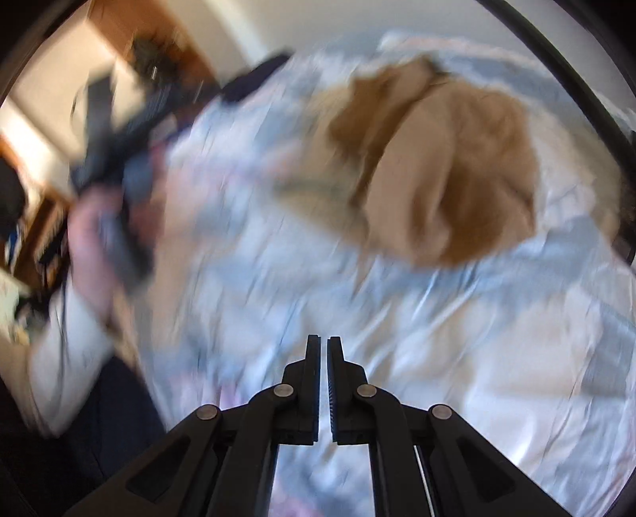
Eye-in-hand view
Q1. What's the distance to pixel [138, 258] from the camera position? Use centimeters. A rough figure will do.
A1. 18 centimeters

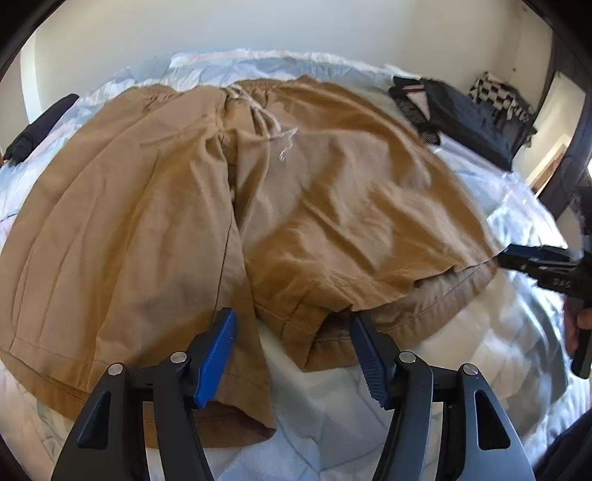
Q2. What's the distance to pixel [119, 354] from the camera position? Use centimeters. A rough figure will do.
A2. 9 centimeters

